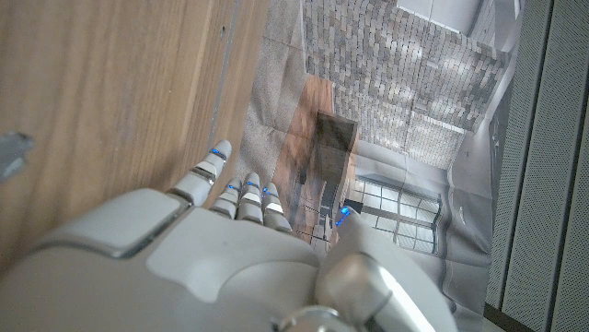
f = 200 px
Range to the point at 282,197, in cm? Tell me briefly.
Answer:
Maybe 55.1 centimeters.
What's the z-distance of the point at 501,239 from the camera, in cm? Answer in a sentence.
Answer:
It's about 123.1 centimeters away.
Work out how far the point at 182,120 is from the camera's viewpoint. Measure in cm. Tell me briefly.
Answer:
Approximately 18.4 centimeters.
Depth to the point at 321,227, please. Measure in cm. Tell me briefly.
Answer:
55.4 centimeters or so.
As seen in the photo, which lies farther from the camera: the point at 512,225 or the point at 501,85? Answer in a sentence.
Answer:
The point at 512,225 sits farther back.
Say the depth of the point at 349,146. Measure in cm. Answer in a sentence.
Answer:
I'd estimate 58.6 centimeters.
